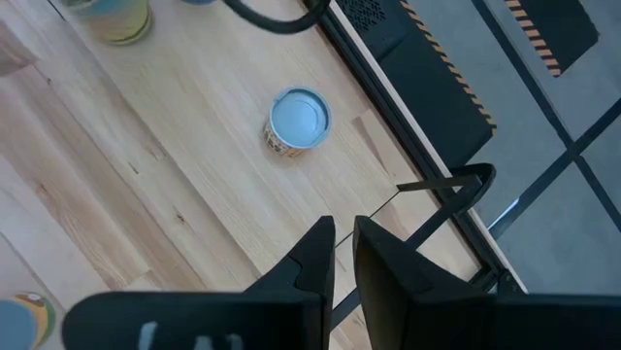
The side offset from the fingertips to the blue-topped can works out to 27 mm to the left.
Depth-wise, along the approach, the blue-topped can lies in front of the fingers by 228 mm.
